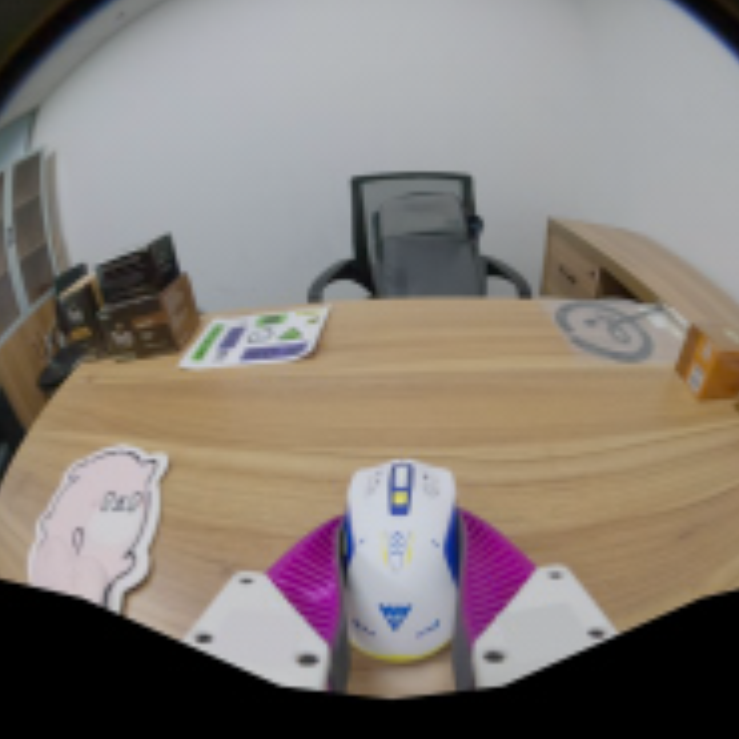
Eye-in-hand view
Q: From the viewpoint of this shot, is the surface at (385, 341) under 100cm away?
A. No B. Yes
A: B
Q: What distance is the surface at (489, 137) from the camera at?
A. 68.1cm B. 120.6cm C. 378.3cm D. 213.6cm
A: B
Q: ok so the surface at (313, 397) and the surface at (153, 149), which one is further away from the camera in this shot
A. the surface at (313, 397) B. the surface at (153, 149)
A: B
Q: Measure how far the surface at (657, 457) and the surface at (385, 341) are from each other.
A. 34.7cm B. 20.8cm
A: A
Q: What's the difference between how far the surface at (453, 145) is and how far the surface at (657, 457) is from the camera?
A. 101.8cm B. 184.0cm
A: A
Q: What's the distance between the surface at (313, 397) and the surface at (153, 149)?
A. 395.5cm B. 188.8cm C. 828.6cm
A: B
